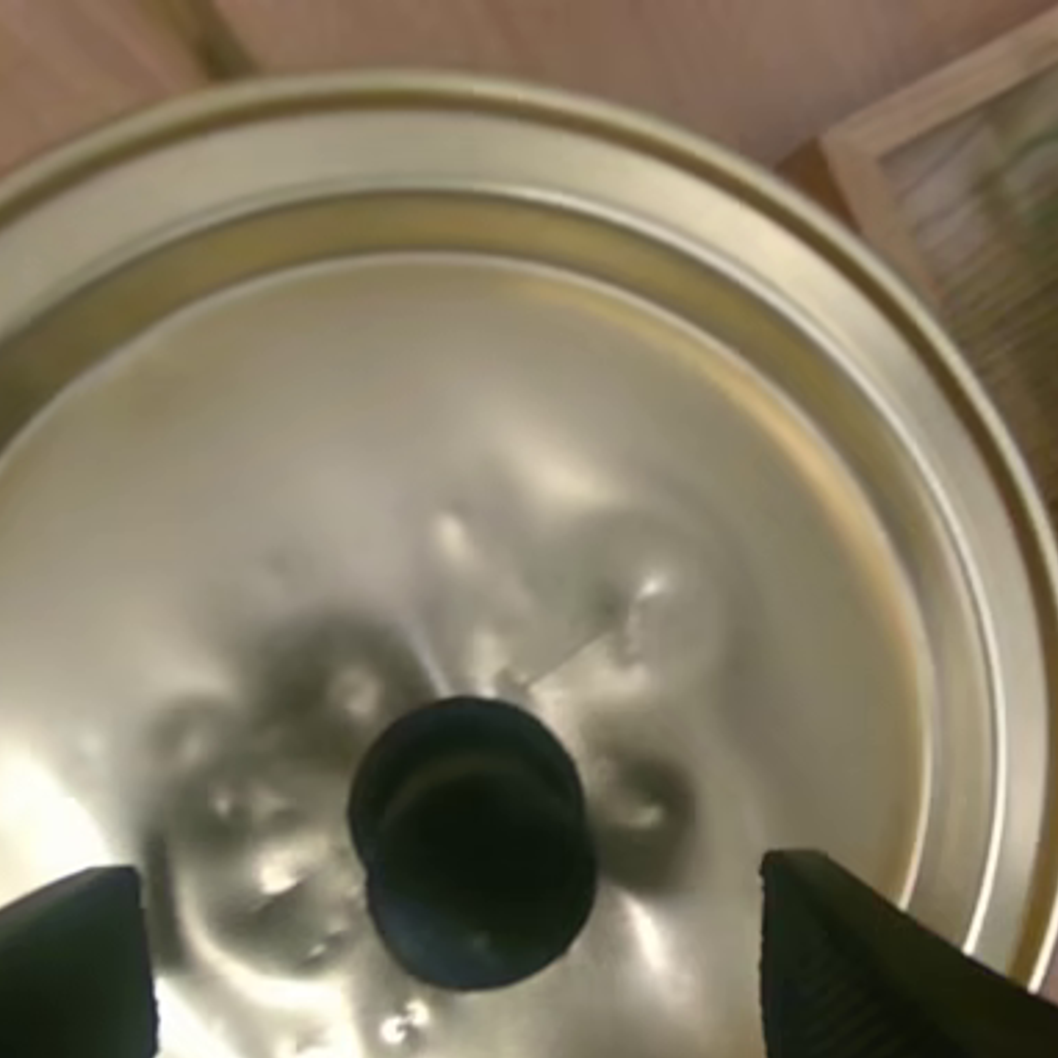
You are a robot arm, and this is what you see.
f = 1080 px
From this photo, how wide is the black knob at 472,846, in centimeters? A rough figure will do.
roughly 2 centimeters

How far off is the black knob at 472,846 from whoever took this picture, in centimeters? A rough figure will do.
Estimated at 10 centimeters.

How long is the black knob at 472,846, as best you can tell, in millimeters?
It measures roughly 34 millimeters.

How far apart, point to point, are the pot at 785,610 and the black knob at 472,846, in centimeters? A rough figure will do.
Roughly 6 centimeters.

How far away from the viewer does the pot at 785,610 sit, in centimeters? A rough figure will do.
About 14 centimeters from the camera.

